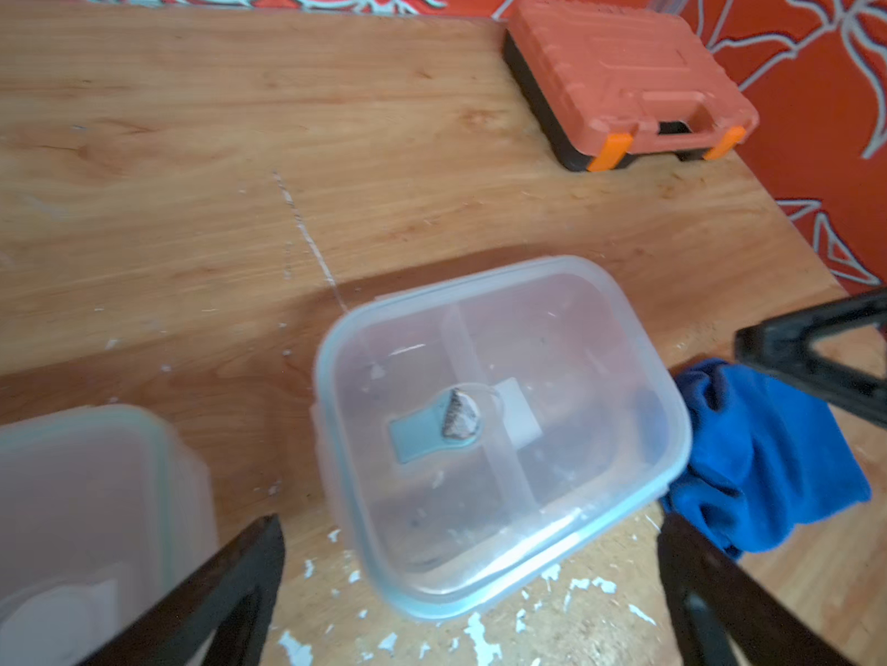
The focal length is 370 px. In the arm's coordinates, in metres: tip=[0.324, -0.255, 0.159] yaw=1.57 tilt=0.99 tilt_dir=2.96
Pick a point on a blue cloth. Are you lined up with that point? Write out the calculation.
Blue cloth: at (771, 475)
Where the gripper would land if lowered straight down: (398, 536)
Error right in the picture ≈ 0.252 m
Error up in the picture ≈ 0.035 m
Picture right, in the arm's axes = (cos(yaw), sin(yaw)) = (cos(1.57), sin(1.57)) = (0.001, 1.000)
Picture up, in the arm's axes = (-sin(yaw), cos(yaw)) = (-1.000, 0.001)
Move = error right × picture right + error up × picture up = 0.252 × (0.001, 1.000) + 0.035 × (-1.000, 0.001) = (-0.035, 0.252) m
Goal = tip + move = (0.324, -0.255) + (-0.035, 0.252) = (0.289, -0.003) m
Length of the move = √((-0.035)² + 0.252²) = 0.254 m
Lined up (within 0.02 m)? 0.254 ≥ 0.02, so no
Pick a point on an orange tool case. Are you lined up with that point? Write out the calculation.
Orange tool case: at (627, 89)
Where the gripper would land if lowered straight down: (398, 536)
Error right in the picture ≈ 0.191 m
Error up in the picture ≈ 0.374 m
Picture right, in the arm's axes = (cos(yaw), sin(yaw)) = (cos(1.57), sin(1.57)) = (0.001, 1.000)
Picture up, in the arm's axes = (-sin(yaw), cos(yaw)) = (-1.000, 0.001)
Move = error right × picture right + error up × picture up = 0.191 × (0.001, 1.000) + 0.374 × (-1.000, 0.001) = (-0.374, 0.191) m
Goal = tip + move = (0.324, -0.255) + (-0.374, 0.191) = (-0.050, -0.064) m
Length of the move = √((-0.374)² + 0.191²) = 0.420 m
Lined up (within 0.02 m)? 0.420 ≥ 0.02, so no
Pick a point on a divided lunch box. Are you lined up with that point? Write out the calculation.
Divided lunch box: at (501, 414)
Where the gripper would land if lowered straight down: (398, 536)
Error right in the picture ≈ 0.066 m
Error up in the picture ≈ 0.070 m
Picture right, in the arm's axes = (cos(yaw), sin(yaw)) = (cos(1.57), sin(1.57)) = (0.001, 1.000)
Picture up, in the arm's axes = (-sin(yaw), cos(yaw)) = (-1.000, 0.001)
Move = error right × picture right + error up × picture up = 0.066 × (0.001, 1.000) + 0.070 × (-1.000, 0.001) = (-0.070, 0.066) m
Goal = tip + move = (0.324, -0.255) + (-0.070, 0.066) = (0.254, -0.189) m
Length of the move = √((-0.070)² + 0.066²) = 0.096 m
Lined up (within 0.02 m)? 0.096 ≥ 0.02, so no
